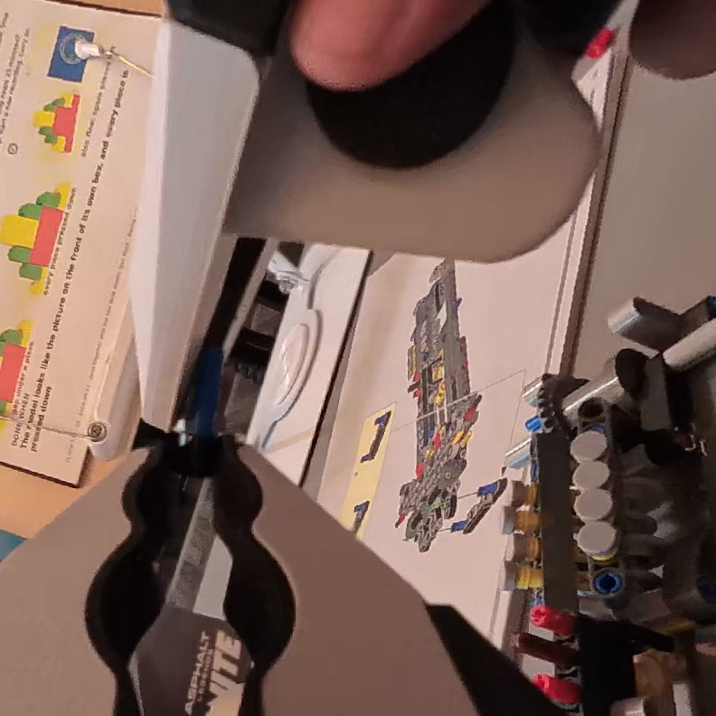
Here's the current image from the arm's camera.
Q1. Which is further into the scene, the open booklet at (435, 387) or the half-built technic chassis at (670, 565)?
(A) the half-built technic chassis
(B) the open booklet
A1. B

